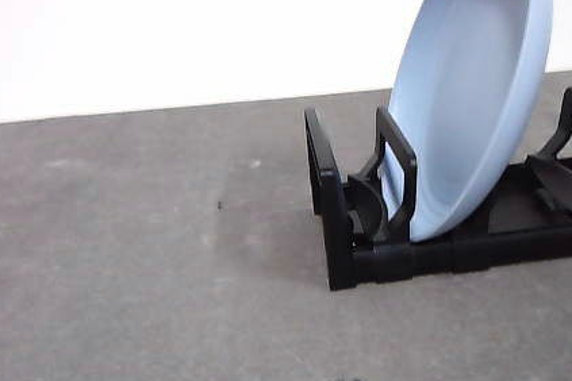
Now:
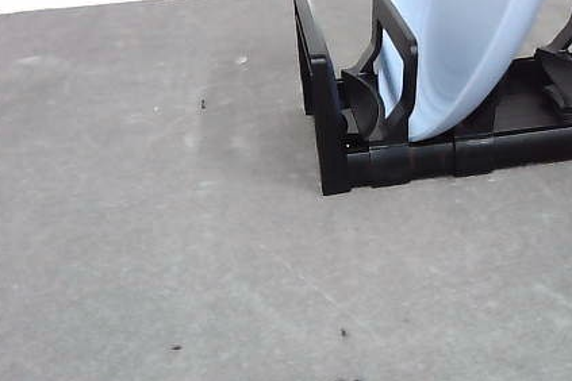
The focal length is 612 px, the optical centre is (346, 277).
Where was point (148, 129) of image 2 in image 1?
[168, 228]
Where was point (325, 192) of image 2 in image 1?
[332, 288]
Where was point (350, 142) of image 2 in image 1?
[356, 241]
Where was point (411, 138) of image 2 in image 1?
[413, 238]
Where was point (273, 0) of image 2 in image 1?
[285, 108]
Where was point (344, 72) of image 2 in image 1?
[350, 177]
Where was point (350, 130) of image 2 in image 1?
[356, 230]
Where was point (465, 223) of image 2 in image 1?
[464, 318]
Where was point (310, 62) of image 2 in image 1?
[319, 173]
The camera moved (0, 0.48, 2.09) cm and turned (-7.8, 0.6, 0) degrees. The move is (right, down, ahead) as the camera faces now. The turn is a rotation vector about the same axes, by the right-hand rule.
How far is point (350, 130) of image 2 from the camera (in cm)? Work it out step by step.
In image 1: (356, 230)
Lens distortion: small
With the camera's turn undone = (356, 230) rotated by (7.8, -0.6, 0) degrees = (350, 145)
Parallax in y = 145 - 130 = 15 px
Pixels from centre = 145 - 277 = -132 px
Depth = (focal length * move down - pixels from centre * move ahead) / parallax = (612 * 0.48 - (-132) * 2.09) / 15 = (293.76 - (-275.88)) / 15 = 569.64 / 15 = 38.0 cm
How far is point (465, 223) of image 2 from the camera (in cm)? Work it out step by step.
In image 1: (464, 318)
Lens distortion: small
With the camera's turn undone = (464, 318) rotated by (7.8, -0.6, 0) degrees = (457, 235)
Parallax in y = 235 - 223 = 12 px
Pixels from centre = 235 - 277 = -42 px
Depth = (focal length * move down - pixels from centre * move ahead) / parallax = (612 * 0.48 - (-42) * 2.09) / 12 = (293.76 - (-87.78)) / 12 = 381.54 / 12 = 31.8 cm
